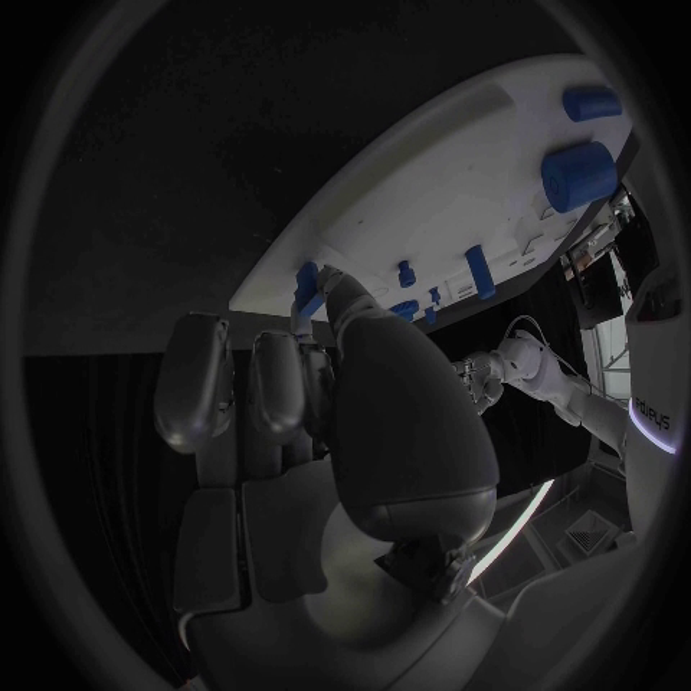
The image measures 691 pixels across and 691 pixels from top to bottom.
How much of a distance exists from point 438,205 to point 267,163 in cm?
9.0

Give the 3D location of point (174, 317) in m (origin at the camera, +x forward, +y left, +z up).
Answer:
(0.148, 0.163, 0.021)

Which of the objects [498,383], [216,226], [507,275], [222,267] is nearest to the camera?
[216,226]

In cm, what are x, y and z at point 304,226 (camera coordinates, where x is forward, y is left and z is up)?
(10.4, 2.1, 5.5)

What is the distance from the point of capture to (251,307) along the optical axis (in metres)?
0.173

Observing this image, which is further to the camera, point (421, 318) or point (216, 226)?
point (421, 318)

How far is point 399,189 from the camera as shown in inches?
3.03

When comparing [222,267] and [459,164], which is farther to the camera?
[222,267]

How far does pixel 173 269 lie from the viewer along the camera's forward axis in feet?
0.327

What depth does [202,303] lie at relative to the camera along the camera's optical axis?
14.7 cm

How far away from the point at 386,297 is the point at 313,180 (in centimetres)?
17.8

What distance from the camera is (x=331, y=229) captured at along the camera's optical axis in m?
0.092

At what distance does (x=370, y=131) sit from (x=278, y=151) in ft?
0.139

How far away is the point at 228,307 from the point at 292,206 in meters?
0.116

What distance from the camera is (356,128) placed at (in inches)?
2.59

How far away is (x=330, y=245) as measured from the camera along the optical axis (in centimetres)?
10.2

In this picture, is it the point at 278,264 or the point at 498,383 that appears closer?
the point at 278,264

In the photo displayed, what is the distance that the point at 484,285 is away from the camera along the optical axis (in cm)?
13.6

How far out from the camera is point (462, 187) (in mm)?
79

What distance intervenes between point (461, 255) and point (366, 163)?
0.124 meters

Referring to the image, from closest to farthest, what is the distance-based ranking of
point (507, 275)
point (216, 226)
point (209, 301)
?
point (216, 226)
point (209, 301)
point (507, 275)

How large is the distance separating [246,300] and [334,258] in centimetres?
8.4

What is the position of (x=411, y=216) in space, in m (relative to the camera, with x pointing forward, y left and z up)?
(0.096, -0.040, 0.058)
